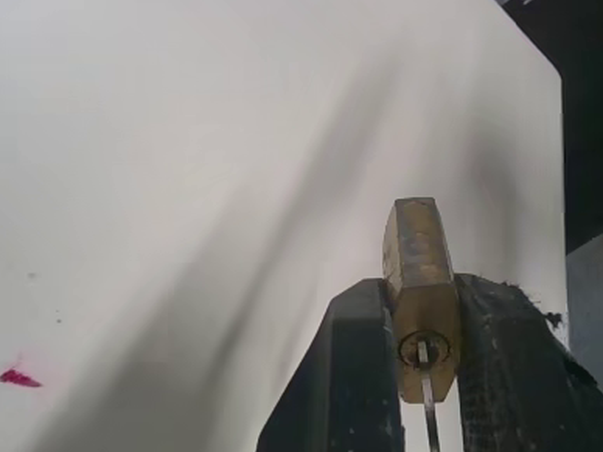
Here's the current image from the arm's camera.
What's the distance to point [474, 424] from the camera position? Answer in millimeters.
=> about 78 millimeters
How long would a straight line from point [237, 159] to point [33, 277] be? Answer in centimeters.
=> about 7.5 centimeters
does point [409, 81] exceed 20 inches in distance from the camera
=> no
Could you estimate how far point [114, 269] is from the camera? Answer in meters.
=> about 0.140 meters
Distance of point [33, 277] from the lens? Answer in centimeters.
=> about 12.8 centimeters
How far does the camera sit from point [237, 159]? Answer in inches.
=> about 7.4 inches
